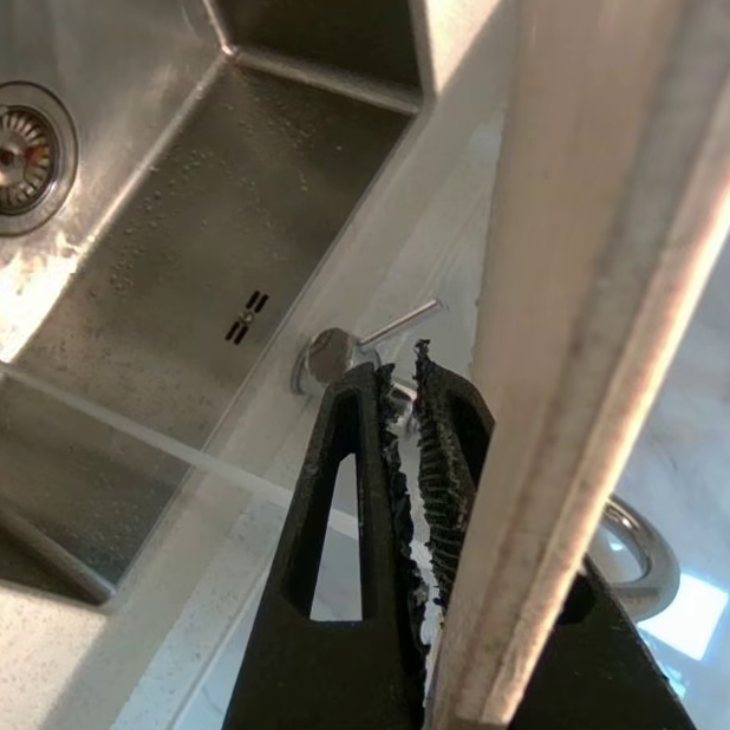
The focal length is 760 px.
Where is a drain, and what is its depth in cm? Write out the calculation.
Location: (15, 132)
Endpoints: (12, 83), (12, 234)
Apparent span = 234 - 83 = 151 px
Physical span ≈ 11.3 cm
Distance = focal length * physical span / apparent span = 760 * 11.3 / 151 = 56.9 cm
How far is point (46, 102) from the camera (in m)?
0.584
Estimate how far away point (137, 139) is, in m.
0.675
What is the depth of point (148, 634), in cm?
60.9
